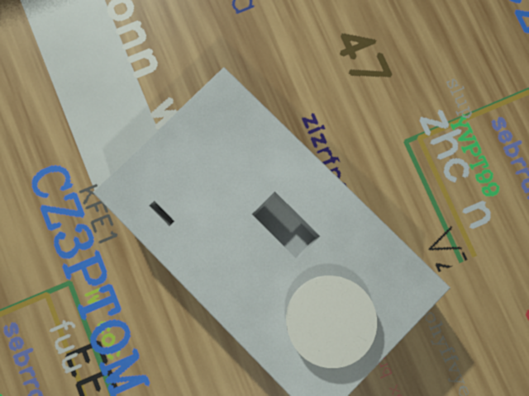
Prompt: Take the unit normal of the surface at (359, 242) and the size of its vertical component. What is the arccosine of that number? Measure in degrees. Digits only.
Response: 0

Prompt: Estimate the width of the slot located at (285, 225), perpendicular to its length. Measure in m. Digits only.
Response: 0.02

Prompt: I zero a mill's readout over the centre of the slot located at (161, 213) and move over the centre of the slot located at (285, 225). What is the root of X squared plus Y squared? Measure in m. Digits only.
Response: 0.07

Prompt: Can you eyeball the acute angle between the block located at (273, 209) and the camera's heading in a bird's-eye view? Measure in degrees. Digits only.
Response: 46

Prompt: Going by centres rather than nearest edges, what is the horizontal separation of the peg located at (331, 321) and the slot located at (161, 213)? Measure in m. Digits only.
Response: 0.11

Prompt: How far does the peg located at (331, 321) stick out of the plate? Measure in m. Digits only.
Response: 0.01

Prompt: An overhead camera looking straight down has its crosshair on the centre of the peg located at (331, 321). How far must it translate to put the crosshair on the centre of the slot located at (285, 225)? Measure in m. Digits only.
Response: 0.05

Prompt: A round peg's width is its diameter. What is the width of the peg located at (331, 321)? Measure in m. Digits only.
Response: 0.05

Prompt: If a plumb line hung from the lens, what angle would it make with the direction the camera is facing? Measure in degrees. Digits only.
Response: 6

